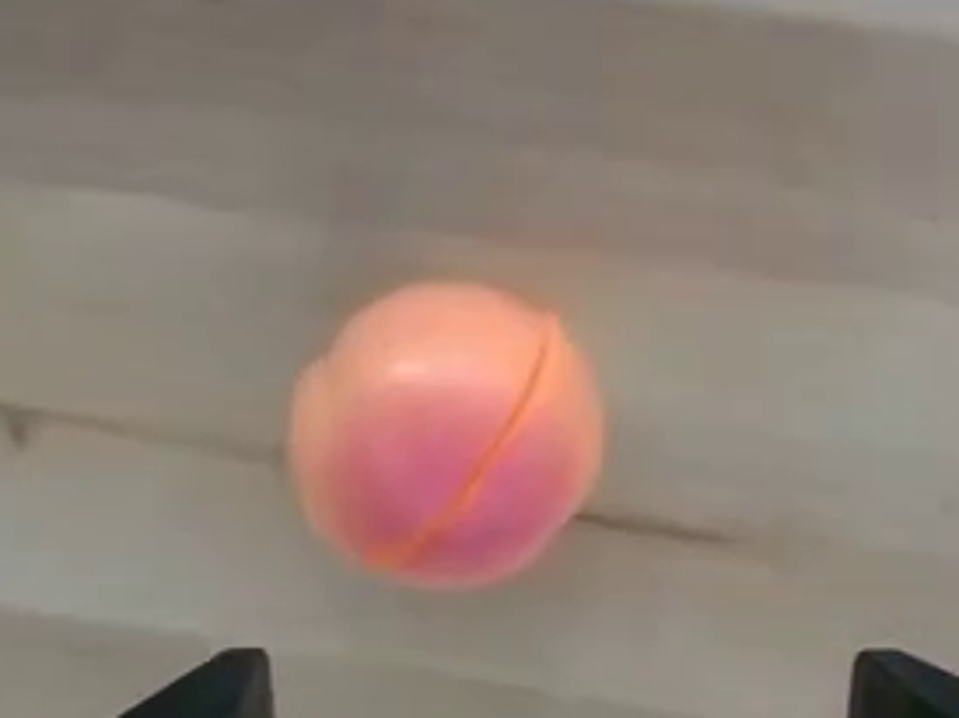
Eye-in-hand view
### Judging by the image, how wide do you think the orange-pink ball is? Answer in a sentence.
To fit around the orange-pink ball, the fingers should spread 5.2 cm.

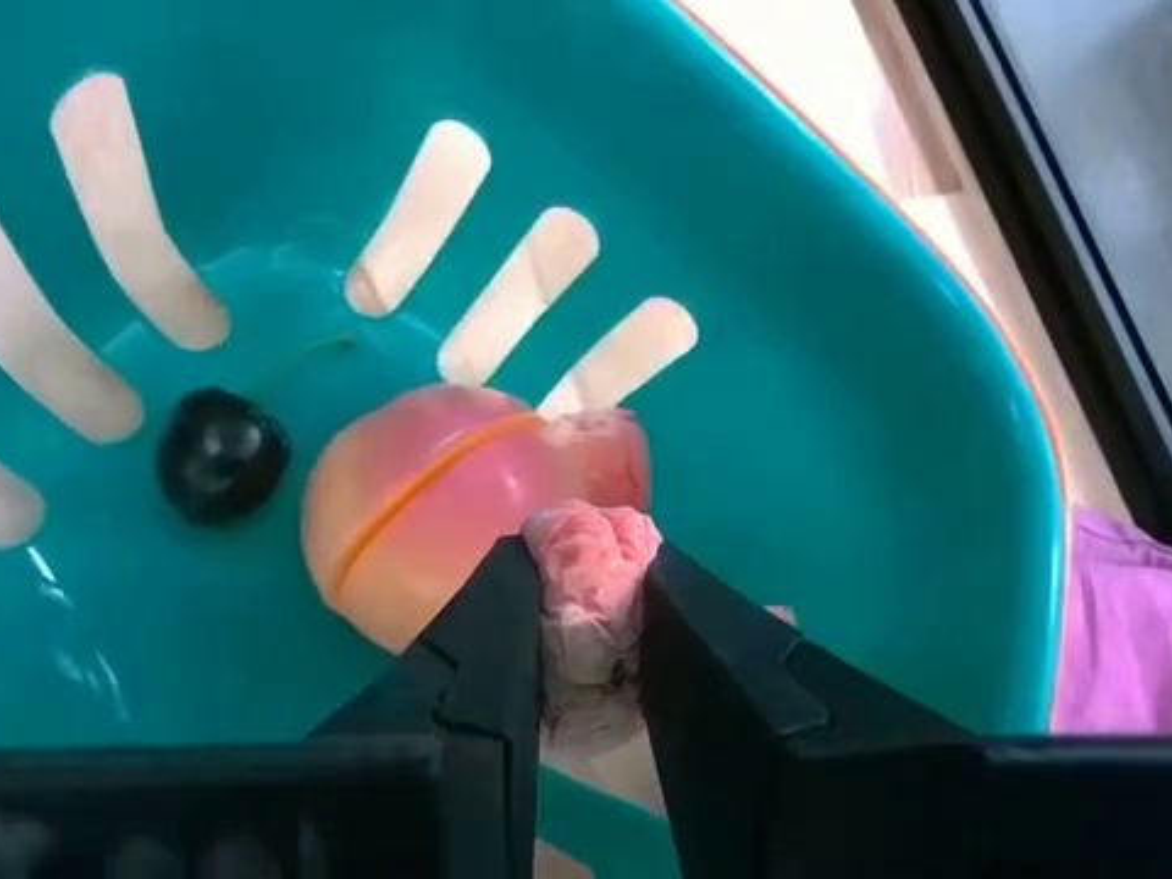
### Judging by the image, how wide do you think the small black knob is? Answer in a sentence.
To fit around the small black knob, the fingers should spread 2.3 cm.

